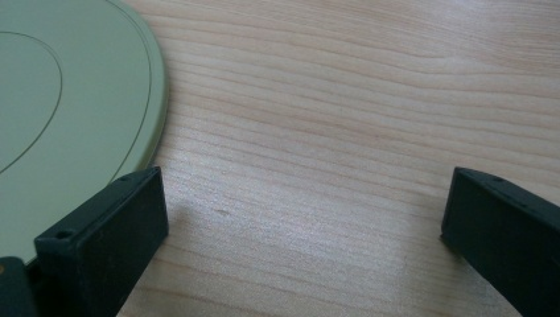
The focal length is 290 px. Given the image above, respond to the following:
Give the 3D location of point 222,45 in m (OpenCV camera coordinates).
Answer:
(-0.026, -0.052, 0.131)

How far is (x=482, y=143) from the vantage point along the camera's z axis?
0.354 ft

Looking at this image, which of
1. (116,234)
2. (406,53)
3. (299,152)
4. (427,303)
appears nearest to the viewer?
(116,234)

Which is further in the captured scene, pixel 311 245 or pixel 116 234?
pixel 311 245

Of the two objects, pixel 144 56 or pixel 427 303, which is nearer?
pixel 427 303

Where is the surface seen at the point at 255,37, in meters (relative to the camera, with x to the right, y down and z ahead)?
(-0.011, -0.057, 0.134)

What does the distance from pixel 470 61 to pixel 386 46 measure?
37 millimetres

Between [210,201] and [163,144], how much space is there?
0.030 metres

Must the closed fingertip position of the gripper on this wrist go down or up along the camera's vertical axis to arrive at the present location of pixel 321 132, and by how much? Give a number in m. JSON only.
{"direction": "up", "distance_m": 0.018}

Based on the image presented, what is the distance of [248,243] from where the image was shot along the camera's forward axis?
0.092 m

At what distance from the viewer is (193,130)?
111 mm

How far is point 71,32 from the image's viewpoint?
0.404ft

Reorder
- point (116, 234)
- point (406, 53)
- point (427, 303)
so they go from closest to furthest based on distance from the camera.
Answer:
1. point (116, 234)
2. point (427, 303)
3. point (406, 53)

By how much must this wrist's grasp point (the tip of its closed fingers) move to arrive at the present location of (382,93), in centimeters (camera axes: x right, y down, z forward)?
(3.4, -3.6, 0.6)

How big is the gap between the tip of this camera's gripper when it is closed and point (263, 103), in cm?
3.5

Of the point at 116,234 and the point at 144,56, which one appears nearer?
the point at 116,234

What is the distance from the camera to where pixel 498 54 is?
0.128 metres

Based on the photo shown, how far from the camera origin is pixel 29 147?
0.099 m

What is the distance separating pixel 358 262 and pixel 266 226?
0.031 metres

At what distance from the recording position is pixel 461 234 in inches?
3.02

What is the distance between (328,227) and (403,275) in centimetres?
2.7

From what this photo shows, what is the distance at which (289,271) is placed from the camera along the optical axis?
3.47 inches

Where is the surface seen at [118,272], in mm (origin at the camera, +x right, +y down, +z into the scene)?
(-36, 25, 64)

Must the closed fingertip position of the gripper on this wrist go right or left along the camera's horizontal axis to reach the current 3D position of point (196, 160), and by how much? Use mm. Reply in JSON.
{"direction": "left", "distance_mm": 39}

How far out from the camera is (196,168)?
10.4cm

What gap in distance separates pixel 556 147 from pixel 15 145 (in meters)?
0.197

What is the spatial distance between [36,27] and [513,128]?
0.667 ft
